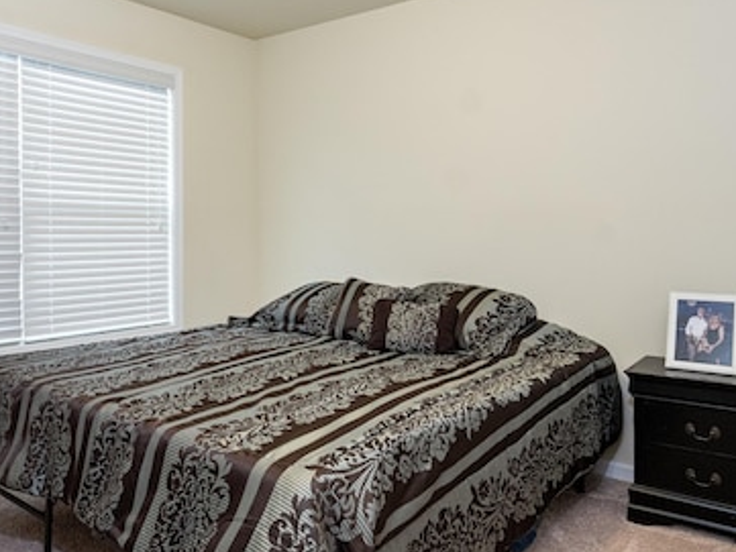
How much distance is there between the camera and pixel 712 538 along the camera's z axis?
8.23 feet

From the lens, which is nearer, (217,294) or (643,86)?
(643,86)

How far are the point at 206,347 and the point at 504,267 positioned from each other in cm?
157

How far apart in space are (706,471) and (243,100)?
11.1 feet

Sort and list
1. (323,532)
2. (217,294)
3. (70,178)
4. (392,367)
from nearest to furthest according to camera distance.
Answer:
(323,532), (392,367), (70,178), (217,294)

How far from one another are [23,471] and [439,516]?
4.60ft

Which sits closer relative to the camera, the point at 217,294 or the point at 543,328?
the point at 543,328

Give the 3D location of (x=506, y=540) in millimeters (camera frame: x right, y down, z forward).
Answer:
(432, 831, 2055)

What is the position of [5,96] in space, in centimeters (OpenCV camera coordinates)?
(-180, -89, 301)

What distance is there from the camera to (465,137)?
343 cm

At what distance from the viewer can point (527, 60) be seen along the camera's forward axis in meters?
3.19

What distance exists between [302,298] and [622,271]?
1605 mm

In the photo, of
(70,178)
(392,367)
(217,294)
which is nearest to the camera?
(392,367)

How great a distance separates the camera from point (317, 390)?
2176 mm

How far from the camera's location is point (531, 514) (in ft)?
7.23

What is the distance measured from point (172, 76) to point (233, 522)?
9.86 feet

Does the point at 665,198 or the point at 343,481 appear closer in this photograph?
the point at 343,481

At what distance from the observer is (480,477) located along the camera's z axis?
6.39 ft

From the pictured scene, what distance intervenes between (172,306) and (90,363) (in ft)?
4.70

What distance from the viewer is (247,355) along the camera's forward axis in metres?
2.70

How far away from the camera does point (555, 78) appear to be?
312 cm

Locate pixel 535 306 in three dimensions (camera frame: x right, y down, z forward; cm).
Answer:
(83, 15, 322)

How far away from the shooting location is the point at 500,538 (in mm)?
2020
